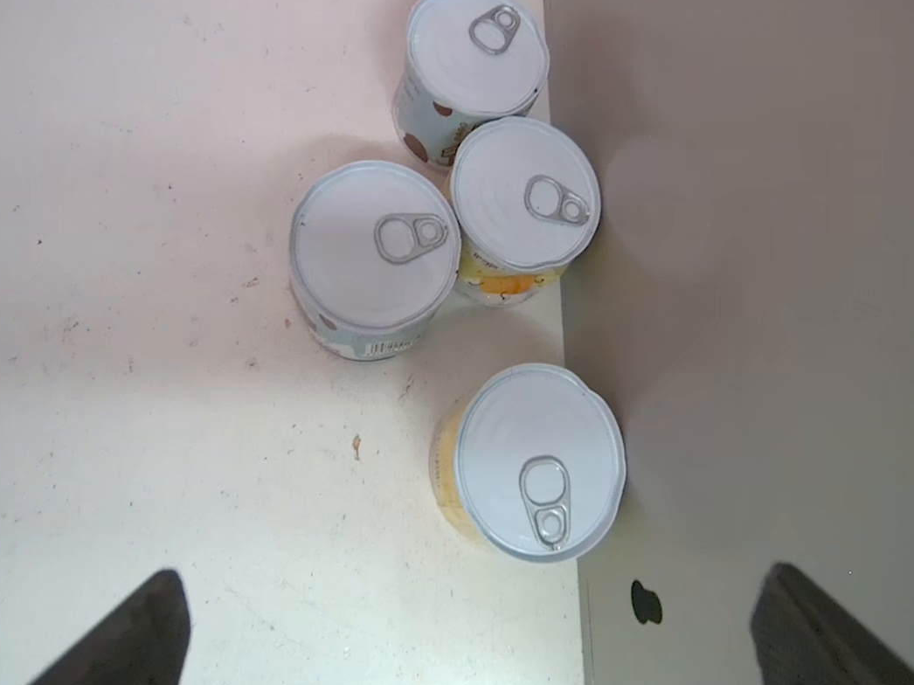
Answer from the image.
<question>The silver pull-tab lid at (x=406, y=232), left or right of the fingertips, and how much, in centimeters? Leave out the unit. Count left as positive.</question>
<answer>2.4</answer>
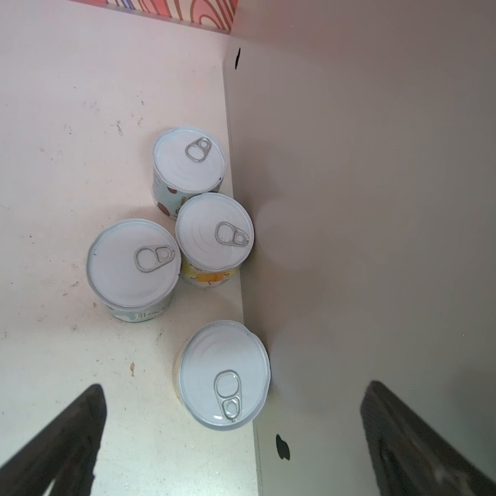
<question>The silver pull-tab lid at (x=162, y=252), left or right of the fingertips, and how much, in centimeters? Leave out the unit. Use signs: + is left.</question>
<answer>5.8</answer>
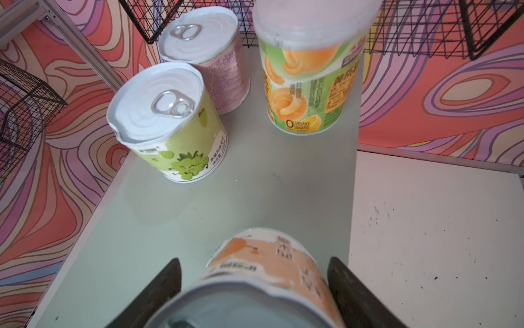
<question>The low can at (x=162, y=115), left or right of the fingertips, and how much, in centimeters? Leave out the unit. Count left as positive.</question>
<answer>6.0</answer>
